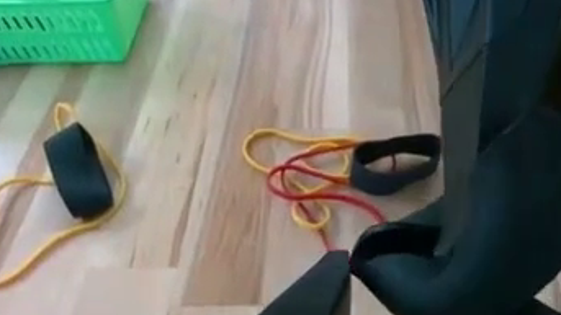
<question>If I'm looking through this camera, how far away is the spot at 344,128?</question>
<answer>32.7cm</answer>
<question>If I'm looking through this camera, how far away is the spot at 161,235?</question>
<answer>28.8cm</answer>
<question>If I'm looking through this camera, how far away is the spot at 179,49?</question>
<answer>39.9cm</answer>
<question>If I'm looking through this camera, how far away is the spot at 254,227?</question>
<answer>28.5cm</answer>
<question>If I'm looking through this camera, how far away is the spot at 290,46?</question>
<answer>38.9cm</answer>
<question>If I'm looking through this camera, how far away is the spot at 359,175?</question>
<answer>28.3cm</answer>
